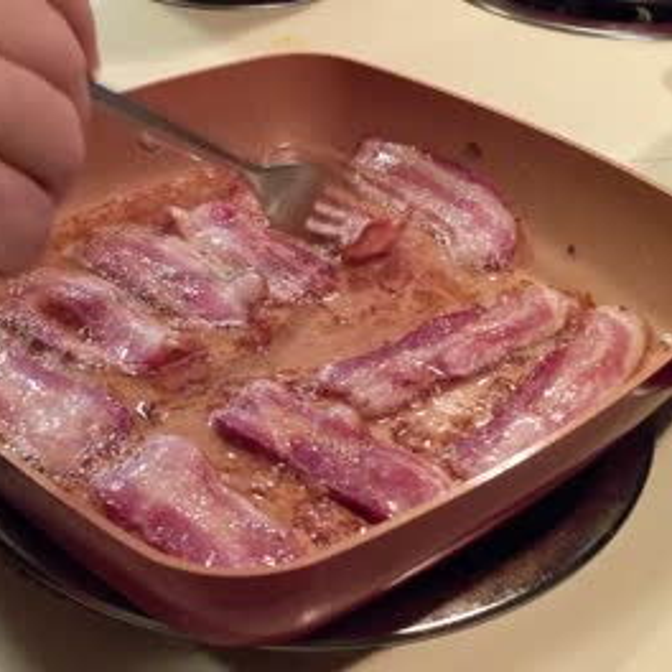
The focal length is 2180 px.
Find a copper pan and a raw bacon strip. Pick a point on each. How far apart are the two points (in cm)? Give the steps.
Copper pan: pixel (561, 248), depth ≈ 76.0 cm
Raw bacon strip: pixel (446, 350), depth ≈ 70.7 cm
Difference in the image plane ≈ 5.6 cm
Depth difference = 76.0 − 70.7 = 5.3 cm
Total distance = √(difference in the image plane² + depth difference²) = √(5.6² + 5.3²) = 7.7 cm
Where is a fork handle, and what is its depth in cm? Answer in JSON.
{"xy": [169, 128], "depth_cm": 69.4}
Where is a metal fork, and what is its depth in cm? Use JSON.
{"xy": [263, 179], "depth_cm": 76.3}
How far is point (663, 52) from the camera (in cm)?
89.0
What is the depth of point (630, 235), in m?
0.740
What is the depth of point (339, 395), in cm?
69.6
